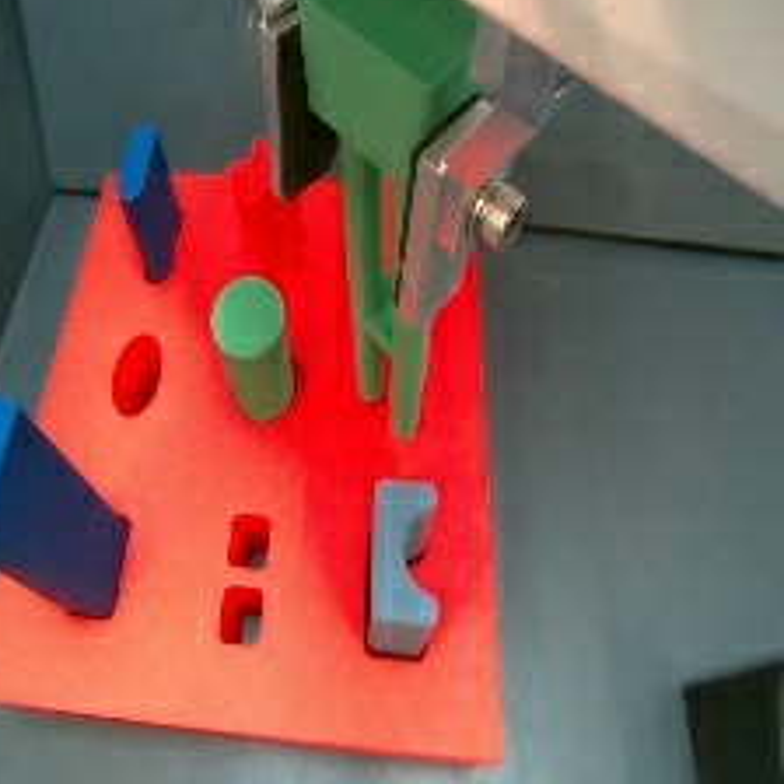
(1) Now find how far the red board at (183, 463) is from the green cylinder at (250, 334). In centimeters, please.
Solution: 7 centimeters
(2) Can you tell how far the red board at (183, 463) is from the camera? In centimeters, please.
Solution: 27 centimeters
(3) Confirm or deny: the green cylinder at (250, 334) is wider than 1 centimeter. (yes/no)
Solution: Yes
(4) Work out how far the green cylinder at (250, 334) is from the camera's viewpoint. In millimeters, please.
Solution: 240 millimeters
